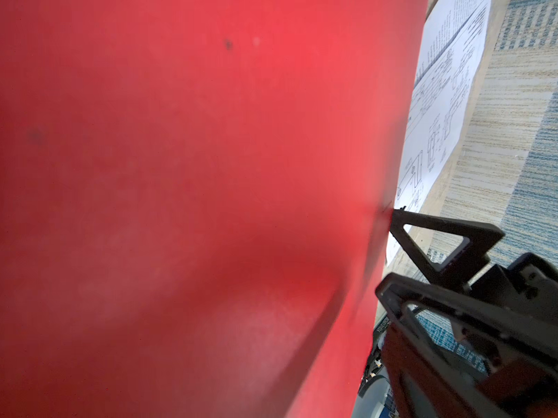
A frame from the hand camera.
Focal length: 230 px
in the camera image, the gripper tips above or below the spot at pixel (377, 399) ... Above.
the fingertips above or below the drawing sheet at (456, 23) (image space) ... Below.
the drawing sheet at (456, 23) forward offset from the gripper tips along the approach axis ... 20 cm.
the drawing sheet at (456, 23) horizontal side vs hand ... Right.
